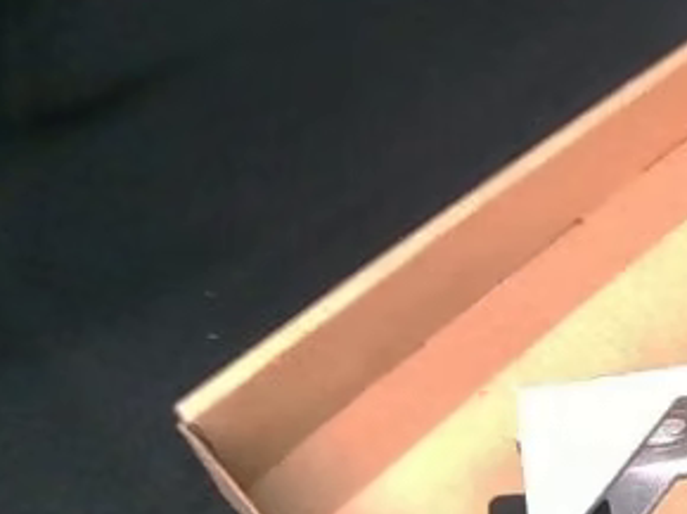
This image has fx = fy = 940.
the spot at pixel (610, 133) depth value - 10.6 inches
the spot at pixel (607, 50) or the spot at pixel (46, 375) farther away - The spot at pixel (607, 50)
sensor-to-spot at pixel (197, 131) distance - 13.2 inches
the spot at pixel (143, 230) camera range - 12.2 inches
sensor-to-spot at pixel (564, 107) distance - 12.7 inches
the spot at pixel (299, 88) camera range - 13.5 inches
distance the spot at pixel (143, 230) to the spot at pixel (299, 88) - 3.1 inches
